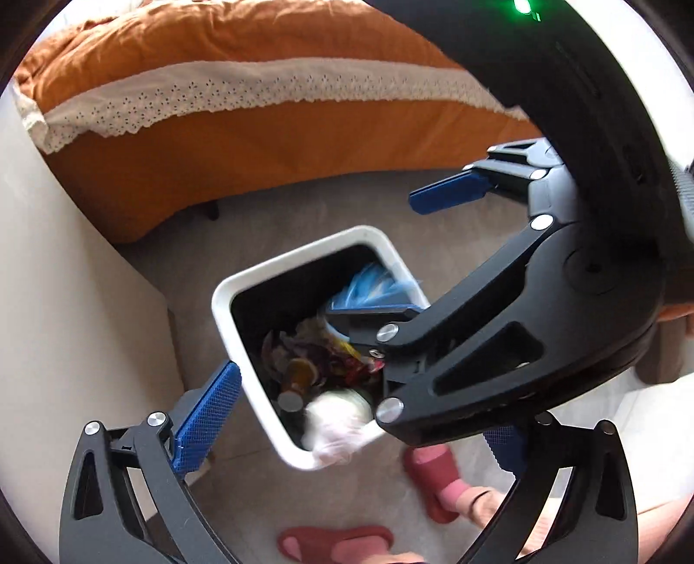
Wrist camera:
Query: What's the z-distance of the surface at <494, 271> from the camera? Answer in centimeters. Use a full sentence.
Result: Judging by eye, the surface at <494, 271> is 6.7 centimetres from the camera.
Query: I wonder if the white-rimmed bin located at <226, 304> is further away from the camera than the surface at <388, 259>. (yes/no)
Result: No.
Query: Of the orange bed located at <260, 143> and the surface at <135, 266>, which lies nearer to the camera? Use a full sentence.
Result: In the comparison between the orange bed located at <260, 143> and the surface at <135, 266>, the closer to the camera is the orange bed located at <260, 143>.
Query: How far away from the viewer does the surface at <193, 181> sit? Answer in centimeters. Use a full sentence.
Result: From where the picture was taken, the surface at <193, 181> is about 38.9 centimetres away.
